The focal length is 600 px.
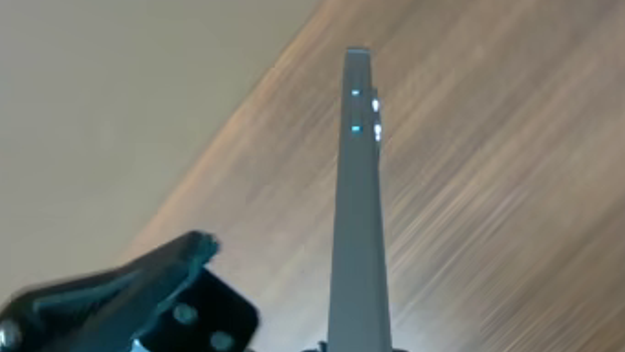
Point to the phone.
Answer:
(358,200)

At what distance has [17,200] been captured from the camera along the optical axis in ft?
1.86

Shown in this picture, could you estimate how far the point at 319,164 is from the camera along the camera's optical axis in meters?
0.52

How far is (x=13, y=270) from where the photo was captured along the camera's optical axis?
2.041ft

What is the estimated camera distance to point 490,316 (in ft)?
1.28

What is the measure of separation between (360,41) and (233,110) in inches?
6.22

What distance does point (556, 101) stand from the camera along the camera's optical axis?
1.308ft

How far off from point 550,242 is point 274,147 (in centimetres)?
27.7

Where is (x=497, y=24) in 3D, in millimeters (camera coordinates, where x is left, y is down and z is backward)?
(-143, -116, -444)

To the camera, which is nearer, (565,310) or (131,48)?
(565,310)

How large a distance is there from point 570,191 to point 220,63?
1.112ft

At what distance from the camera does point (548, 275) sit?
372mm

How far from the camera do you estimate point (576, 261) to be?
36.3 cm

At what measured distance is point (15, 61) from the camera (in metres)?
0.48

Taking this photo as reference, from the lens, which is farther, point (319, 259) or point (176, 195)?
point (176, 195)

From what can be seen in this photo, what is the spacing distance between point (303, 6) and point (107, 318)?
473mm

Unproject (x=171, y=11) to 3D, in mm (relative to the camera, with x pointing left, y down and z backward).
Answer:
(118, -139, -510)

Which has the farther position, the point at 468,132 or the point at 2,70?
the point at 2,70
